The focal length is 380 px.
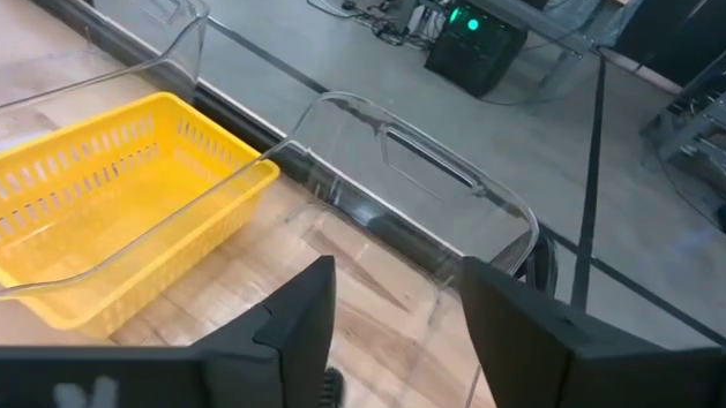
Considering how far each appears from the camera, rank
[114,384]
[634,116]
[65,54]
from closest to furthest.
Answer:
[114,384] → [65,54] → [634,116]

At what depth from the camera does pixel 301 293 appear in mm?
79

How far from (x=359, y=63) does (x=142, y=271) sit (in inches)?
87.07

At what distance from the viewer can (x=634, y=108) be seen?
9.049 ft

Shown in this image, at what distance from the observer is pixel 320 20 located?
2.459 metres

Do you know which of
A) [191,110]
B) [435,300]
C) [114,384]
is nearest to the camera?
[114,384]

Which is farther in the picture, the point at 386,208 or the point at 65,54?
the point at 65,54

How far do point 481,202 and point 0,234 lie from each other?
0.306 meters

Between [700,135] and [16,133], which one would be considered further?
[700,135]

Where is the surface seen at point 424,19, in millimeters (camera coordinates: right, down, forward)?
(446, -1353, 2731)

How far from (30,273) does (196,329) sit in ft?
0.327

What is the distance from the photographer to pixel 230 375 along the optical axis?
0.041 metres

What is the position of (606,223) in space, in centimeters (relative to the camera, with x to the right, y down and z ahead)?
(110.9, 8.7, 169.7)

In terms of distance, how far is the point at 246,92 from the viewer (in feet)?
5.629

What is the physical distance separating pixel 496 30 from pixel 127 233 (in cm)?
241.5

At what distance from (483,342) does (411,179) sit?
20.9 centimetres

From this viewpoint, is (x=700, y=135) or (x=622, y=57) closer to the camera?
(x=700, y=135)

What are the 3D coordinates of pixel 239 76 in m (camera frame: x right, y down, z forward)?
(-0.589, -0.608, 1.781)

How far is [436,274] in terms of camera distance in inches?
12.08

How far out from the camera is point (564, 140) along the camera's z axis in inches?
84.19

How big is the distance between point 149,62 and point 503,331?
393mm

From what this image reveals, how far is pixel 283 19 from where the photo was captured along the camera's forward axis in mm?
2308

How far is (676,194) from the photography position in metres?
2.113
